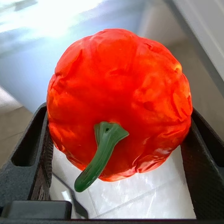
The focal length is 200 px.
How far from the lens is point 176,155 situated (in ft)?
3.790

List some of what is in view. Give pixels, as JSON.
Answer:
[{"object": "green stem", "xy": [101, 152]}, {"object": "orange-red pepper", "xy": [119, 99]}]

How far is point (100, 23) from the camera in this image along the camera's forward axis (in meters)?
0.667

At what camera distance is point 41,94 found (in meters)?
0.879

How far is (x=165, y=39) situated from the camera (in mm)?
1283
